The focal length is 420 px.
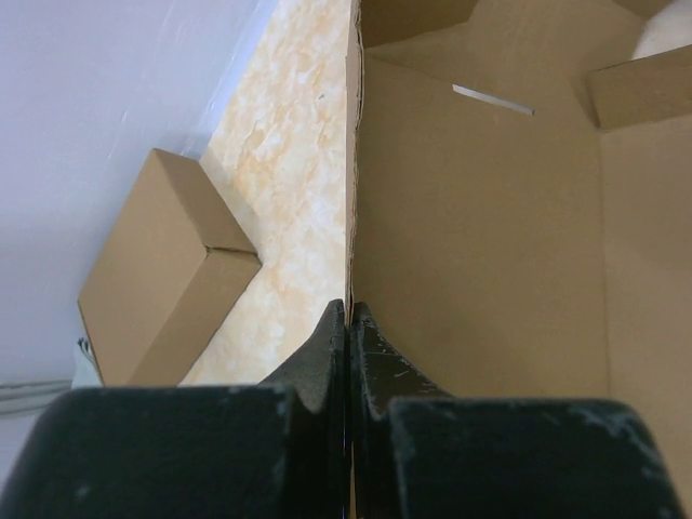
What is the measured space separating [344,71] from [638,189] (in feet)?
0.94

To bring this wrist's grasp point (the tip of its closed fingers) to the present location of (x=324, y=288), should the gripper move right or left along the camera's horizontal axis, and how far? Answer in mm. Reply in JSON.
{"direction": "left", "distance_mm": 26}

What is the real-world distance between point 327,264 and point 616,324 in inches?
9.64

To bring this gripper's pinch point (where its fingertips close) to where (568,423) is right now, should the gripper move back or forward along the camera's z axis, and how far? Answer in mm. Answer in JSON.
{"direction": "back", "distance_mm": 117}

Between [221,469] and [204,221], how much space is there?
1.457 feet

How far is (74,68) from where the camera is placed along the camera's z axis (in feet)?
1.42

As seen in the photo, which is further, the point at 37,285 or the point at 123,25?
the point at 37,285

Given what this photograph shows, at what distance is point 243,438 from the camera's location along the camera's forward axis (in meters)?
0.03

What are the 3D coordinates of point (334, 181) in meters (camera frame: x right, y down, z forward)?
(-0.016, -0.075, 0.403)

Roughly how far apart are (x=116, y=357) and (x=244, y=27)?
1.404 ft

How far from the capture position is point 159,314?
454 mm

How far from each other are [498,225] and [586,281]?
5.9 cm

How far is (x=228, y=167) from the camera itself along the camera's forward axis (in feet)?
1.66

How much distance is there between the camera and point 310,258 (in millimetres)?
411

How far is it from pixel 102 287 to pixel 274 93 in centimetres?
33.3

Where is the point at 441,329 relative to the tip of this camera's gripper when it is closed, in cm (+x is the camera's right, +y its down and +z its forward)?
(3.8, 1.1, 3.5)

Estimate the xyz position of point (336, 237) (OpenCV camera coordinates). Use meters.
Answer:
(-0.014, -0.021, 0.395)

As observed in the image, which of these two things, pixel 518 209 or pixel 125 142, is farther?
pixel 125 142

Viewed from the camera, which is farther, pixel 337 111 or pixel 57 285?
pixel 57 285

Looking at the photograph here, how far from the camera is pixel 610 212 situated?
219 millimetres

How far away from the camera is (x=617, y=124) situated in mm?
221

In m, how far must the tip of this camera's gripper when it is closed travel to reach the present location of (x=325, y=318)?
0.03

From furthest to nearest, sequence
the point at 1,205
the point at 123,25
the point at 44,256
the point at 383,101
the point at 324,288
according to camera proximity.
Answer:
the point at 44,256 > the point at 1,205 > the point at 123,25 > the point at 324,288 > the point at 383,101

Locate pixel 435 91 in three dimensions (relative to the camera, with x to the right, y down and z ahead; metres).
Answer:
(0.038, -0.077, 0.192)

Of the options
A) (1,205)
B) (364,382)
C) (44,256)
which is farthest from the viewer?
(44,256)

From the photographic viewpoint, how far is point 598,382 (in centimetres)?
21.2

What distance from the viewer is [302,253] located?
1.375 feet
